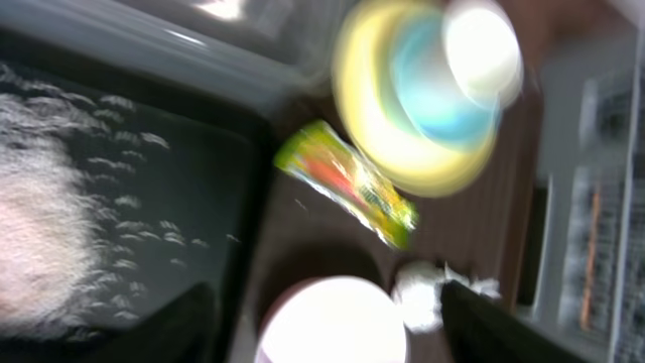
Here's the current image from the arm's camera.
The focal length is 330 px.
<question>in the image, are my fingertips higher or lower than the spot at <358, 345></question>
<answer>higher</answer>
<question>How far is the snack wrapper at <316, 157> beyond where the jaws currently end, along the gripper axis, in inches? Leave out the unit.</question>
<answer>7.4</answer>
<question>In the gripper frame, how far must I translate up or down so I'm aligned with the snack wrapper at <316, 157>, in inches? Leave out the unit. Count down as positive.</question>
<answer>1.3</answer>
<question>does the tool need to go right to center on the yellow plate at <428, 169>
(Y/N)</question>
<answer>Y</answer>
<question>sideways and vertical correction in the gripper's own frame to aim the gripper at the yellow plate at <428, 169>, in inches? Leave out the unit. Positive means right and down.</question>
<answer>[4.1, 2.4]</answer>
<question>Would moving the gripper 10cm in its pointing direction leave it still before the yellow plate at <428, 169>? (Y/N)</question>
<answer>Y</answer>
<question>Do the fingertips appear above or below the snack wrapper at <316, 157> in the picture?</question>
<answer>below</answer>
